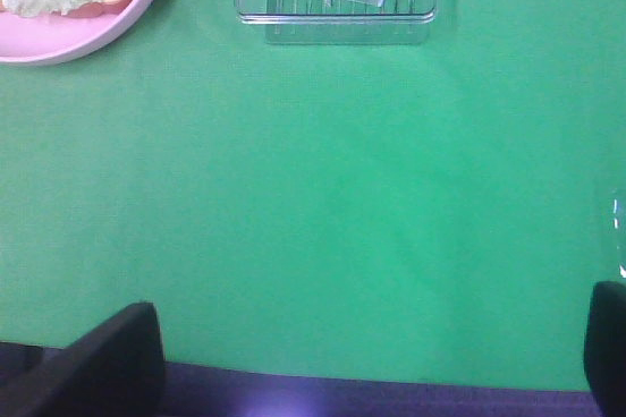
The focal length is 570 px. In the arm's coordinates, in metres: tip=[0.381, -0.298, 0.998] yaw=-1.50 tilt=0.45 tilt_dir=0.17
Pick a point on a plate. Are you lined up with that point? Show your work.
Plate: at (43, 39)
Going straight down, the gripper lands at: (371, 266)
Error right in the picture ≈ -0.230 m
Error up in the picture ≈ 0.157 m
Picture right, in the arm's axes = (cos(yaw), sin(yaw)) = (cos(-1.50), sin(-1.50)) = (0.071, -0.997)
Picture up, in the arm's axes = (-sin(yaw), cos(yaw)) = (0.997, 0.071)
Move = error right × picture right + error up × picture up = -0.230 × (0.071, -0.997) + 0.157 × (0.997, 0.071) = (0.140, 0.240) m
New position = tip + move = (0.381, -0.298) + (0.140, 0.240) = (0.521, -0.058) m
Length of the move = √(0.140² + 0.240²) = 0.278 m
Lined up (within 0.02 m)? 0.278 ≥ 0.02, so no
